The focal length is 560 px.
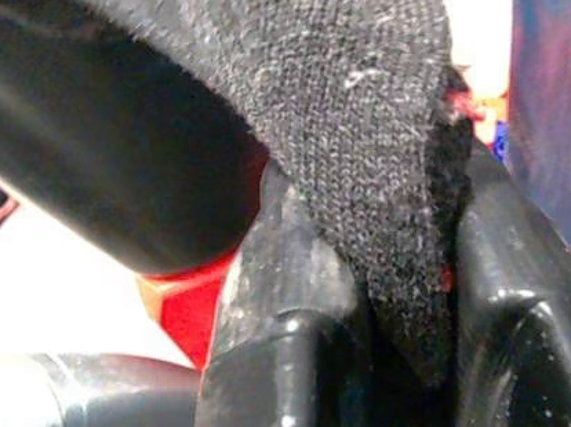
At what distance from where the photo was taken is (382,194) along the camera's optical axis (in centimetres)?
5.9

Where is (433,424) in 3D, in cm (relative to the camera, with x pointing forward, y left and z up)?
(6.9, -1.8, -2.6)

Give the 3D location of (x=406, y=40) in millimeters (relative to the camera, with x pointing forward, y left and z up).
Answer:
(57, -13, 18)

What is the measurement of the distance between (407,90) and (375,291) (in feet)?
0.073

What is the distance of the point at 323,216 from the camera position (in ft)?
0.202

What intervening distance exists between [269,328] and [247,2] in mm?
34

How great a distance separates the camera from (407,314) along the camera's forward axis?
6.4cm

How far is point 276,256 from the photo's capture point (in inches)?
2.41

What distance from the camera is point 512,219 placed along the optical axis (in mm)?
62

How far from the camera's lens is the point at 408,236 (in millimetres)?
60

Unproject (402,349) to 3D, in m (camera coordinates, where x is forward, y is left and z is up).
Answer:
(0.066, -0.014, -0.016)

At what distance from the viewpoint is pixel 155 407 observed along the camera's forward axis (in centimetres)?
35.5

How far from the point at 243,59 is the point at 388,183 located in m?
0.022

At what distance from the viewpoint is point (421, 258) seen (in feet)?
0.199

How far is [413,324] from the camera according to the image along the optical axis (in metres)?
0.064

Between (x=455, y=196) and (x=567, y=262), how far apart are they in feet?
0.047

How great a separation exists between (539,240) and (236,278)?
0.034m
